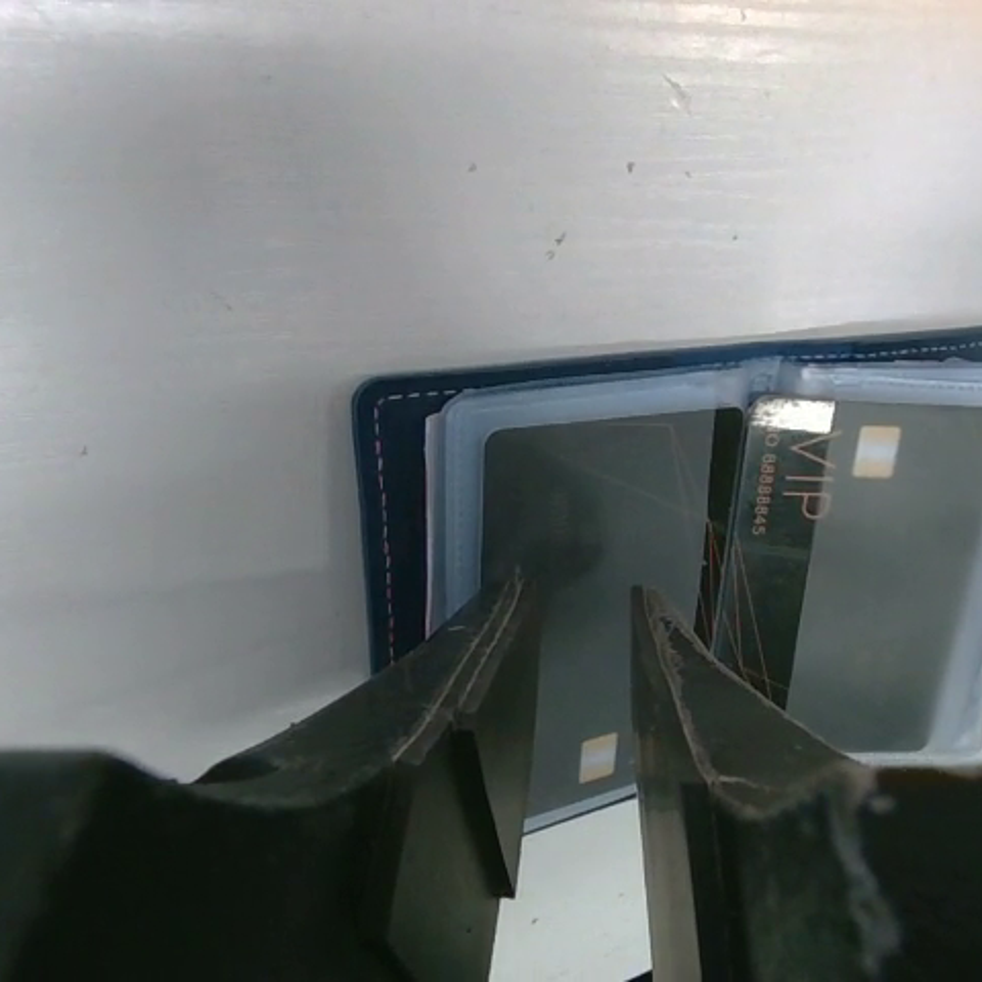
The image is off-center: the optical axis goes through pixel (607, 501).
> What translation, in cm, carries the fingertip point onto the black VIP card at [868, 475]? Express it along the camera axes: x right, y down, z forward.
5.8, -2.2, 3.0
